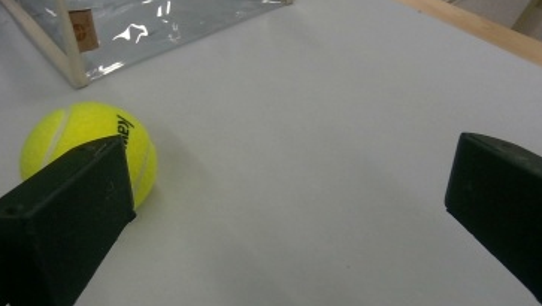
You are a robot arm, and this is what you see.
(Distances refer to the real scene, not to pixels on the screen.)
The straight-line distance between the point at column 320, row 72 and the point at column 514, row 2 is 2277 mm.
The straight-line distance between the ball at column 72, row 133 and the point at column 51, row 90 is 143 mm.
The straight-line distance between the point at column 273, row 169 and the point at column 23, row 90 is 215 mm.
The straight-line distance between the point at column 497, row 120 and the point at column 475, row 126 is 25 mm.
